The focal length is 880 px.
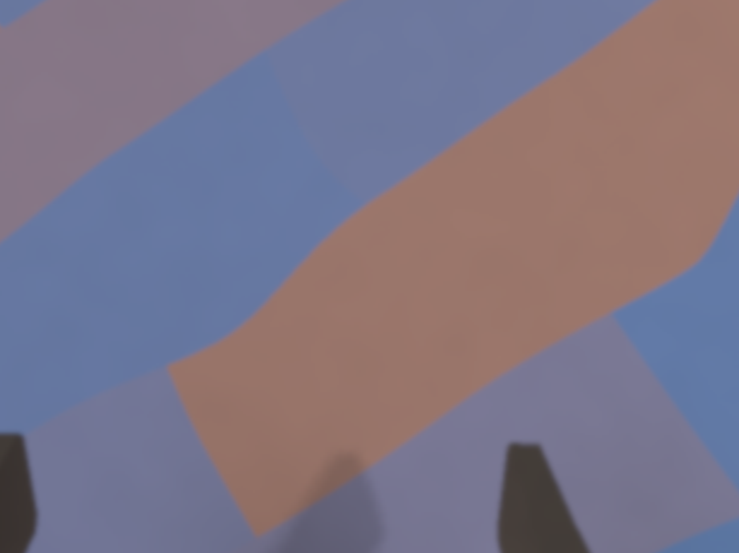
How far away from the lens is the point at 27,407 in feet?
0.57

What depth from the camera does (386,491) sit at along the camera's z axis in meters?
0.17

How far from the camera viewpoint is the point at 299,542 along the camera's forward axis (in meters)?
0.17

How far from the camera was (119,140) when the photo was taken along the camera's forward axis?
7.24 inches

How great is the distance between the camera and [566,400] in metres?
0.17

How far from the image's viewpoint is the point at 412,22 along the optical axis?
7.19 inches

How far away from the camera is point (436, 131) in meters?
0.18
